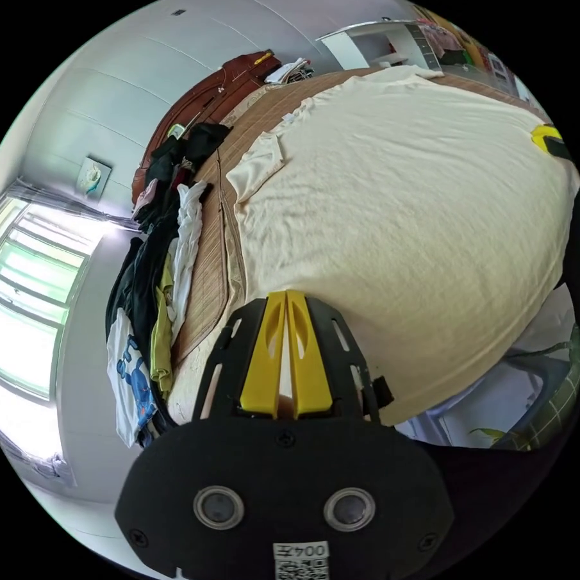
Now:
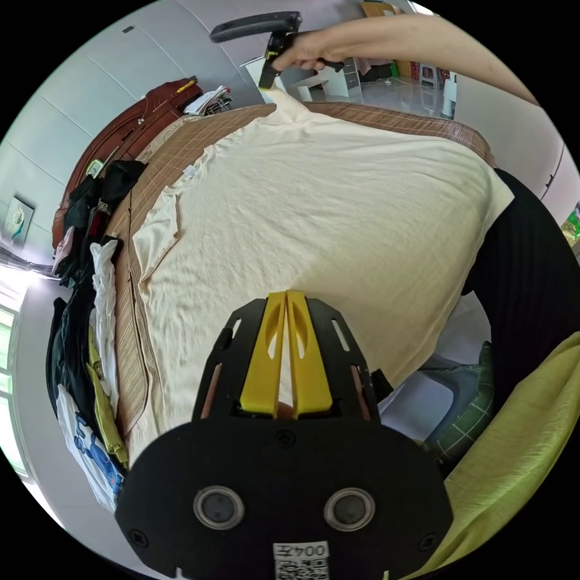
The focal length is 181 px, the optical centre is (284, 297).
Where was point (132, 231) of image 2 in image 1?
[224, 173]
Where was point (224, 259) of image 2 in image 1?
[345, 170]
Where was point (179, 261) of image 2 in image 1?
[285, 181]
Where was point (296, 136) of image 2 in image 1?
[401, 89]
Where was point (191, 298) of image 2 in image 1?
[303, 206]
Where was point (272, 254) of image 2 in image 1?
[404, 162]
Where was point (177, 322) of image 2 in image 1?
[282, 230]
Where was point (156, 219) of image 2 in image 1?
[255, 156]
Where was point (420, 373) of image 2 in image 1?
[503, 364]
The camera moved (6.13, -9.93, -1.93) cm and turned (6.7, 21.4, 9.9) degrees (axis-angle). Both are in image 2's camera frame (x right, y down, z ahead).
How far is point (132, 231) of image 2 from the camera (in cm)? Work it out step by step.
In image 1: (224, 173)
Lens distortion: too large to triangulate
Estimated depth ≈ 51.6 cm
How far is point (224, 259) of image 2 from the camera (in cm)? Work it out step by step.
In image 1: (345, 170)
Lens distortion: too large to triangulate
Estimated depth ≈ 26.1 cm
